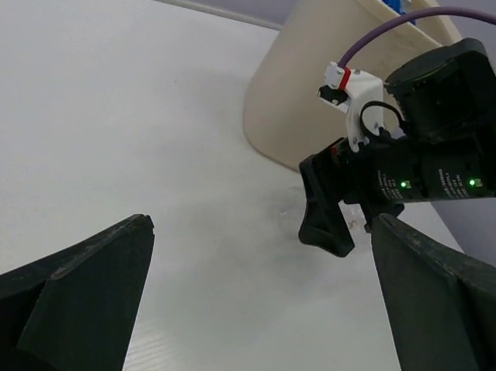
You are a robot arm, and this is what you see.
- How far are you from the bin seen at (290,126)? Measure from the fingertips.
- 0.398 metres.
